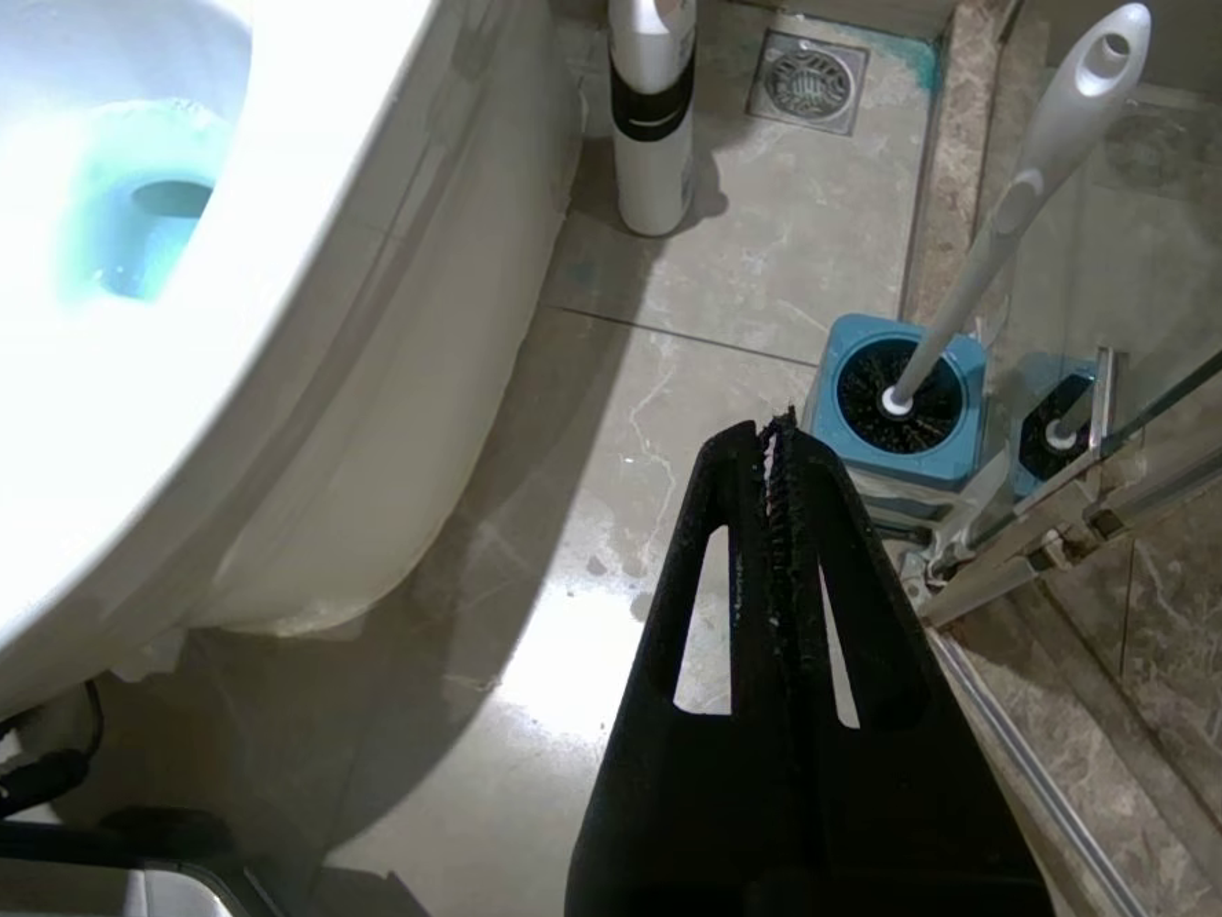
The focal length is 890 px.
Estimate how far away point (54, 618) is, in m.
0.274
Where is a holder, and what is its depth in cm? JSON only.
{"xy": [900, 401], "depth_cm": 53.8}
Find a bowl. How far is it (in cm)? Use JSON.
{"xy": [343, 277], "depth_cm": 33.5}
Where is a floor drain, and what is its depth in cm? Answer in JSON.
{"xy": [809, 75], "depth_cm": 81.7}
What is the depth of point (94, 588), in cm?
28.2
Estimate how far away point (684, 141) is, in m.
0.671
